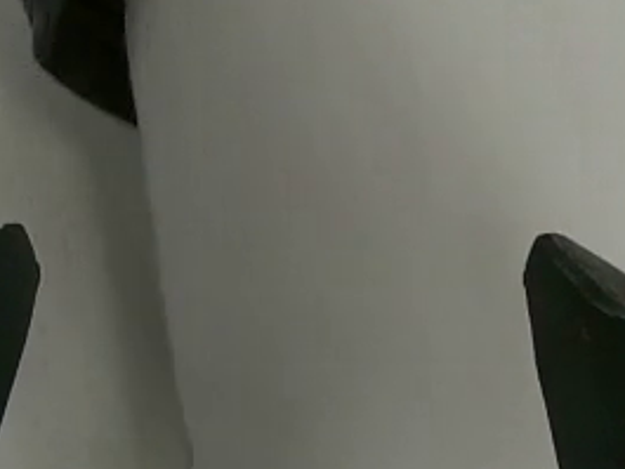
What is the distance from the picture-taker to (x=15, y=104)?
37.0 cm

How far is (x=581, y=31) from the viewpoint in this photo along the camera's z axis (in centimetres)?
23.3

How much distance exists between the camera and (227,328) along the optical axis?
27.8 centimetres

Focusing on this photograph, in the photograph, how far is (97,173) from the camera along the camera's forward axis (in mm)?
372

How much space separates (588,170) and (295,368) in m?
0.096

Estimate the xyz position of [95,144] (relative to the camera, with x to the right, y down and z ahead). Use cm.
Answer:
(-8.8, -3.7, 37.4)

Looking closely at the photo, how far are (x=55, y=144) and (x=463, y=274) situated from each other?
20.1 centimetres

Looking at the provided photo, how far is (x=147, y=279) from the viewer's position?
369 mm

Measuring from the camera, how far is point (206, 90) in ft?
0.889

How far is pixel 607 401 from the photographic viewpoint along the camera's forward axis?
11.5cm

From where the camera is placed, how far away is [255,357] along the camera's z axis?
27.1 cm

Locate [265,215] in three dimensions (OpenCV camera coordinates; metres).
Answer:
(-0.013, -0.006, 0.263)

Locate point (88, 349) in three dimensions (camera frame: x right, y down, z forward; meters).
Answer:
(-0.086, 0.044, 0.358)

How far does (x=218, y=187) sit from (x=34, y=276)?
12.2 cm

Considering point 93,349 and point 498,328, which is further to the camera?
point 93,349

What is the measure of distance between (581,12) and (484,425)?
108mm

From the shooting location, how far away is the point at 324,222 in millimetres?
253

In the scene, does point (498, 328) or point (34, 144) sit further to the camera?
point (34, 144)

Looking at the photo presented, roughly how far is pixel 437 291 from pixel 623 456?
131 millimetres

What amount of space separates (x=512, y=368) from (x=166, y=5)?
14.7cm

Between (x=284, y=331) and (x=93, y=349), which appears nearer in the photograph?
(x=284, y=331)
